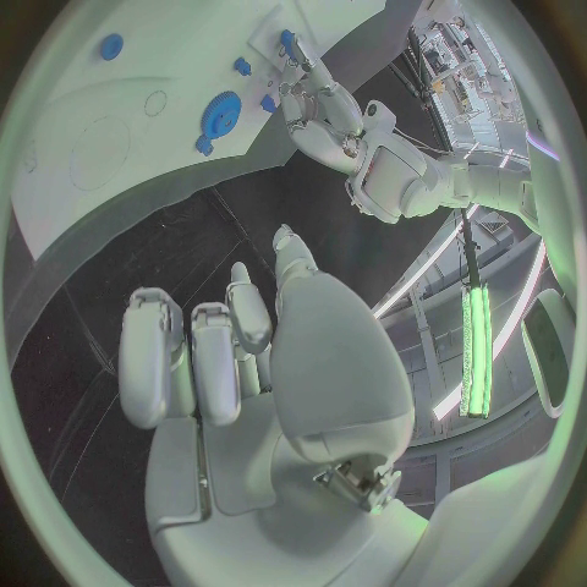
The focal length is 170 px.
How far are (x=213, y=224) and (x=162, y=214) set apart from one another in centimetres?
25.9

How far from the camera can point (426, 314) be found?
238.2cm

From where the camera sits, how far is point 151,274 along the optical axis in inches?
22.19

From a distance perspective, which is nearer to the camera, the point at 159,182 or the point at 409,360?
the point at 159,182

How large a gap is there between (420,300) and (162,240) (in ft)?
11.001

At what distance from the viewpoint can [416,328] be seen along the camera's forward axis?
2.288m

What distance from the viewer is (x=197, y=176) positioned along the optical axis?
0.261 metres

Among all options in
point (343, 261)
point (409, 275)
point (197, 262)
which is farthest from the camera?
point (409, 275)

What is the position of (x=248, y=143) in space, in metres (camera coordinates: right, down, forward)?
(-0.089, -0.275, 0.314)

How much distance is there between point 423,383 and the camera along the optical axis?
6.658 feet

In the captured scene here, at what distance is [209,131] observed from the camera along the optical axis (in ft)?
0.549

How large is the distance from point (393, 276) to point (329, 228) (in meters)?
0.680

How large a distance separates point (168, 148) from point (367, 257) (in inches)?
48.15

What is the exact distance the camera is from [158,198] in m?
0.205

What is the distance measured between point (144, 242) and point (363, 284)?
137.8cm

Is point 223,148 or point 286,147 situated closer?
point 223,148

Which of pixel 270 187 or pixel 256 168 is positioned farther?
pixel 270 187

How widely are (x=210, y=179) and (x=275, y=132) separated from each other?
0.202 metres

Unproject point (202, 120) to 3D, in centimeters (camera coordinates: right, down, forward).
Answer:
(-11.2, -18.2, 15.4)

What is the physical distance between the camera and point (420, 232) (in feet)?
3.544

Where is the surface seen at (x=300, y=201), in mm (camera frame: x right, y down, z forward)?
(73, -434, 913)

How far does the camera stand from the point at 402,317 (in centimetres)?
245.5

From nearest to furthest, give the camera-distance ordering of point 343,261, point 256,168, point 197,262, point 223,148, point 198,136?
point 198,136 → point 223,148 → point 256,168 → point 197,262 → point 343,261
